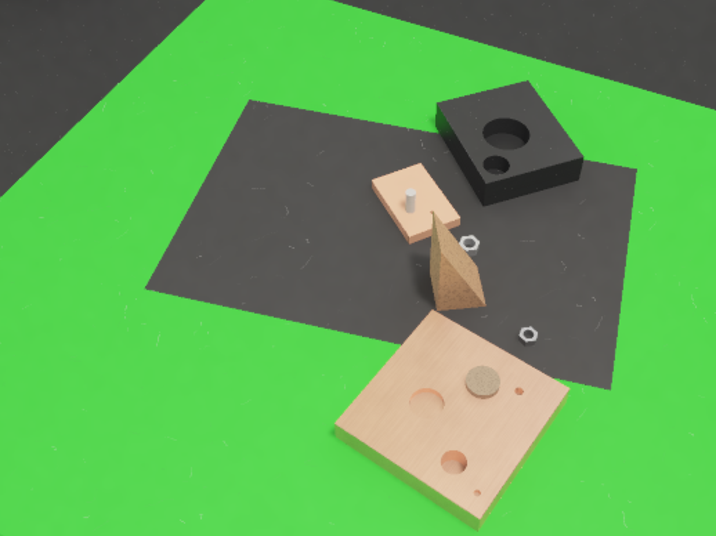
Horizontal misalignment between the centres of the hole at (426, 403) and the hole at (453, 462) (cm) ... 6.0 cm
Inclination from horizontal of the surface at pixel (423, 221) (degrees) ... 1°
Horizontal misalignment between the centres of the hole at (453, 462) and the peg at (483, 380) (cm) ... 8.1 cm
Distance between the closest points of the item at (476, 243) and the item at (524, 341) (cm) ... 10.4 cm
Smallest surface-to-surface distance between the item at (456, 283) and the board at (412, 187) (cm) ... 4.1 cm
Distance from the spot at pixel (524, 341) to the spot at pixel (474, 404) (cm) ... 9.7 cm
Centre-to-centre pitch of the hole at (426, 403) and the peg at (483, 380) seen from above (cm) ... 5.4 cm
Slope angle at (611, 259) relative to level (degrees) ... 0°
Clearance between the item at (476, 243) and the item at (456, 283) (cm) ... 1.4 cm
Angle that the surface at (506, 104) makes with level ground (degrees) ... 0°
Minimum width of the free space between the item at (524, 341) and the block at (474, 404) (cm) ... 3.1 cm
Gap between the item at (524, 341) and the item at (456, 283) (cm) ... 4.5 cm
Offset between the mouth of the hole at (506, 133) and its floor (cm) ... 2.3 cm
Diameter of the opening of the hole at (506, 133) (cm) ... 5.2 cm
